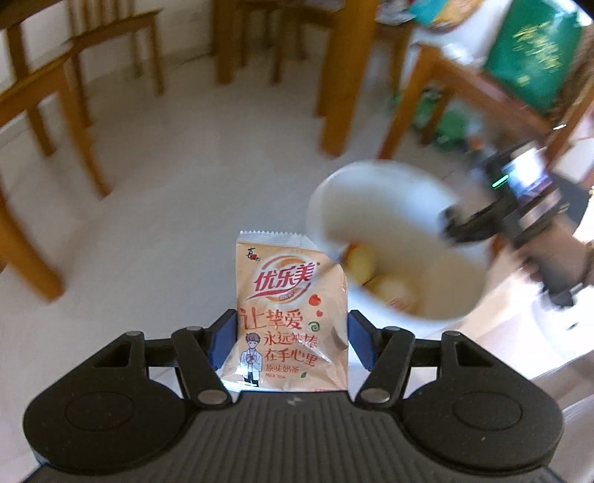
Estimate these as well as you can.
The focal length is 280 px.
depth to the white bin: 16.7 inches
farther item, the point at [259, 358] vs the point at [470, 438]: The point at [259, 358]
